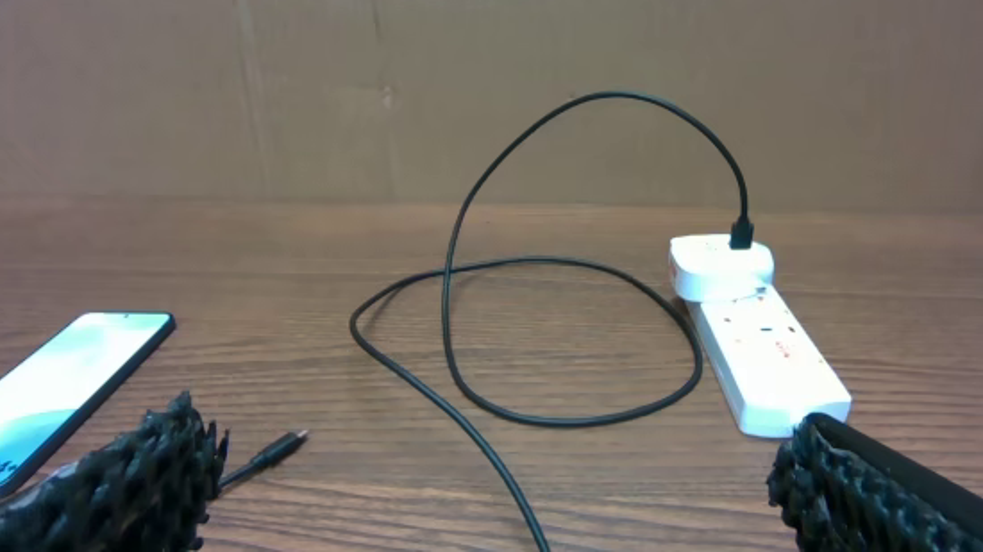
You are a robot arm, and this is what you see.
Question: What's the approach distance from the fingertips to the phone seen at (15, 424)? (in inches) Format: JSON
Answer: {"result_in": 7.2}

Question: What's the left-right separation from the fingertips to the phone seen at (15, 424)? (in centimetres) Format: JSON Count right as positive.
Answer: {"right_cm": -29.2}

